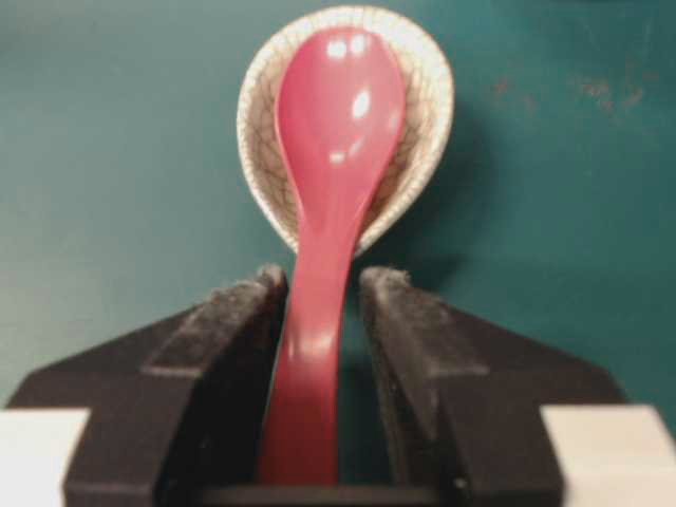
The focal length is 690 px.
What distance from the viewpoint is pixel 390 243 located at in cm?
20.7

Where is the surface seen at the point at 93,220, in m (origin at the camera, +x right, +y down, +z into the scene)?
(-0.076, -0.014, 0.218)

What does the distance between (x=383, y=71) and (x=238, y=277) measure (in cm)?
7.4

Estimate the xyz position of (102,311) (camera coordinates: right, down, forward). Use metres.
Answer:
(-0.068, 0.014, 0.201)

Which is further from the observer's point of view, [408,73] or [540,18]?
[540,18]

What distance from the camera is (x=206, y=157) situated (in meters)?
0.228

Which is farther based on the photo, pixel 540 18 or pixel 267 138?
pixel 540 18

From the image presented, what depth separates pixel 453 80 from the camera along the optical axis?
23.7 cm

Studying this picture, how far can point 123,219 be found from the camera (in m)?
0.217

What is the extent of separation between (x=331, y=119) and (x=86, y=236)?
8.5 centimetres

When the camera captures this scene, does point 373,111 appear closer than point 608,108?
Yes

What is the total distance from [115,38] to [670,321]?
8.44 inches

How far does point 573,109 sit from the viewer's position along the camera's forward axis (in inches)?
8.98

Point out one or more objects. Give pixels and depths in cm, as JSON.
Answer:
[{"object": "spoon", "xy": [322, 265], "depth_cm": 17.3}]

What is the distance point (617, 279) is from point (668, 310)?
1.6cm

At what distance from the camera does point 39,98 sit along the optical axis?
246 millimetres

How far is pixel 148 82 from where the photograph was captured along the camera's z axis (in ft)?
0.809

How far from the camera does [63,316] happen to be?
201 mm
